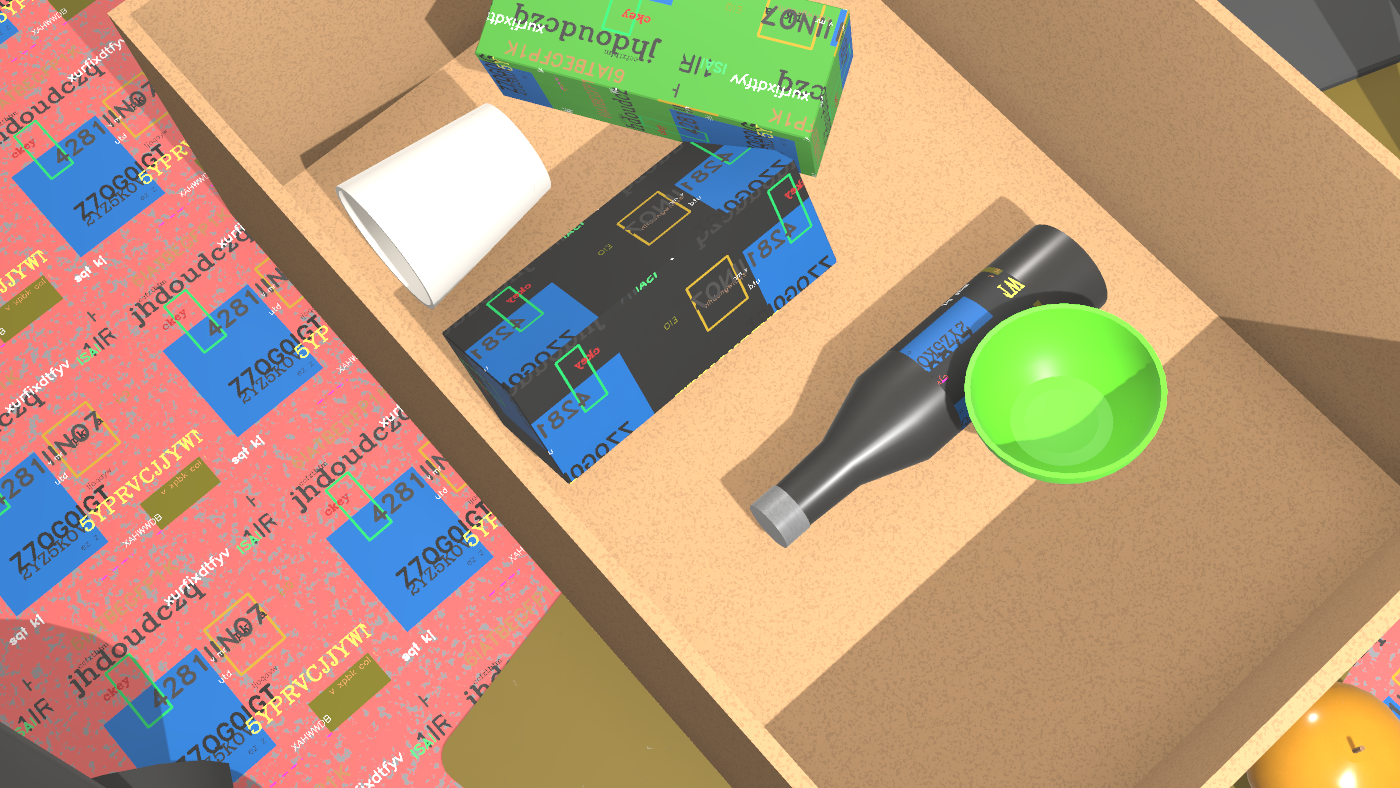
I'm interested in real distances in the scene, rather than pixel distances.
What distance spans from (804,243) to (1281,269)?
255 millimetres

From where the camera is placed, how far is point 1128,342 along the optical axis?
89.1 cm

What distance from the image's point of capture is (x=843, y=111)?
40.31 inches

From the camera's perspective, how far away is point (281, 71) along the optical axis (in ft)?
3.02

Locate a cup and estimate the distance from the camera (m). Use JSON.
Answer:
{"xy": [446, 200], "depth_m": 0.919}

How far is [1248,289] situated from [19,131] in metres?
0.74

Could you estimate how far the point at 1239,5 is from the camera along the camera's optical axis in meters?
1.04

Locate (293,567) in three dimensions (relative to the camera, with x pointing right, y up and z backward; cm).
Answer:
(-22.7, -9.7, -93.5)

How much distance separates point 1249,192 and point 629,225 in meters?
0.33

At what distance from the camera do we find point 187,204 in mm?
1010

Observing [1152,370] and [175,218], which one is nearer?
[1152,370]

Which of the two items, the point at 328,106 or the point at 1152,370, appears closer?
the point at 1152,370

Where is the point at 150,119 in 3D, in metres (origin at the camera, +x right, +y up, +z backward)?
(-0.338, 0.169, -1.029)

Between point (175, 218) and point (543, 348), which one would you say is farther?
point (175, 218)

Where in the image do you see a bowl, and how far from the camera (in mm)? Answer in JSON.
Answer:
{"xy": [1065, 393], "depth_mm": 913}

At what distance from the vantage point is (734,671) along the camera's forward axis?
0.91 metres

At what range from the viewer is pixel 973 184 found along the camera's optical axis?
100.7 centimetres

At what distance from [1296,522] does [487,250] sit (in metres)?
0.48

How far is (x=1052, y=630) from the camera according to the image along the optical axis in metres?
0.92
